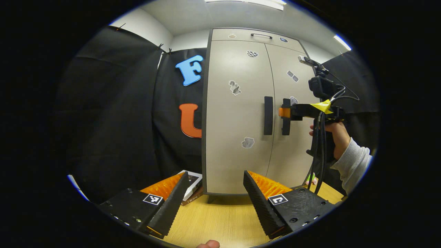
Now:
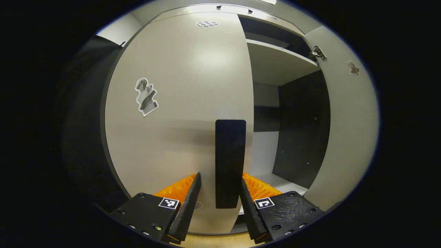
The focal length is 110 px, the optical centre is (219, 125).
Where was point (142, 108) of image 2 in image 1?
[233, 92]
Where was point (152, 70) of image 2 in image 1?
[236, 78]
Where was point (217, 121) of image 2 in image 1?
[265, 96]
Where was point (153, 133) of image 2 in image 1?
[239, 102]
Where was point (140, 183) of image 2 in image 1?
[223, 127]
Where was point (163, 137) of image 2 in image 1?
[243, 103]
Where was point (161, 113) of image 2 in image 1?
[242, 95]
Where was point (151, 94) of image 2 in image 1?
[237, 87]
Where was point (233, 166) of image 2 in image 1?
[269, 111]
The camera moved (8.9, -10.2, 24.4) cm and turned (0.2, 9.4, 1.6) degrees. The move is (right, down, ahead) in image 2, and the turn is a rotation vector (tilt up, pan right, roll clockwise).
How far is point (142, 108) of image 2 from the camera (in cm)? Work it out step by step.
In image 1: (233, 92)
Lens distortion: too large to triangulate
Depth ≈ 12.0 cm
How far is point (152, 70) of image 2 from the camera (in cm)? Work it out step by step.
In image 1: (236, 78)
Lens distortion: too large to triangulate
Depth ≈ 11.7 cm
